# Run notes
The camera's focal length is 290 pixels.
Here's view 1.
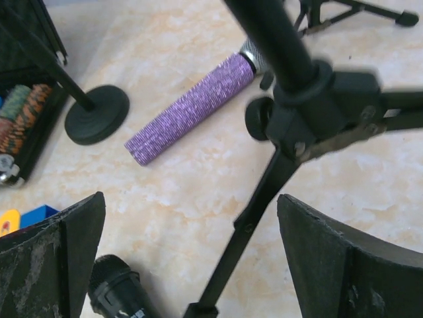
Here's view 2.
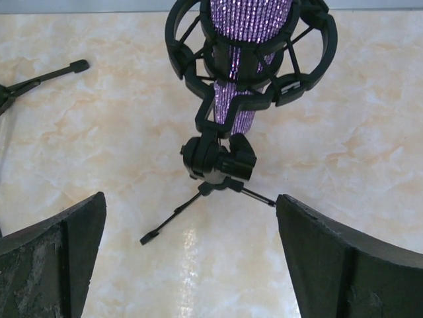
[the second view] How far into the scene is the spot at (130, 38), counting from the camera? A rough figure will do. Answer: Estimated at 0.37 m.
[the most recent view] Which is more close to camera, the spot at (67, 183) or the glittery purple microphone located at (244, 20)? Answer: The glittery purple microphone located at (244, 20), it seems.
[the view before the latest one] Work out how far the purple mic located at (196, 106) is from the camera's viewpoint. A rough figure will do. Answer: Depth: 0.35 m.
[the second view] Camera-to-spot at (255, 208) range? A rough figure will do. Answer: It's roughly 0.32 m from the lens.
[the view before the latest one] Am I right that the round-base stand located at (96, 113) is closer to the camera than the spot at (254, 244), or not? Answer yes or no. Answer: no
